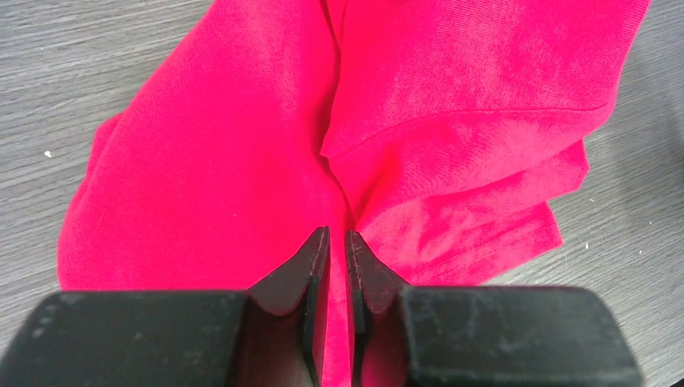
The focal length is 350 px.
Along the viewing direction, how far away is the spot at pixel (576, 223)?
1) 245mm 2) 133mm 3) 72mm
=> 1
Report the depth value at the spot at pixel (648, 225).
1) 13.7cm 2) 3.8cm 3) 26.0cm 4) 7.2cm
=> 3
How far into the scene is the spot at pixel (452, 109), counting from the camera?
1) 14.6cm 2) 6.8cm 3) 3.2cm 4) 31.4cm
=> 1
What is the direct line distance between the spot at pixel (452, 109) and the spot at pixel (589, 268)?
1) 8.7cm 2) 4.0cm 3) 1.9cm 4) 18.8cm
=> 4
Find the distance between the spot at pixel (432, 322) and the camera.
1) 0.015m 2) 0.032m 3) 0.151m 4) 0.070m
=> 2
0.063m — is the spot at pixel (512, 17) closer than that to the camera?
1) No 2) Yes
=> 1
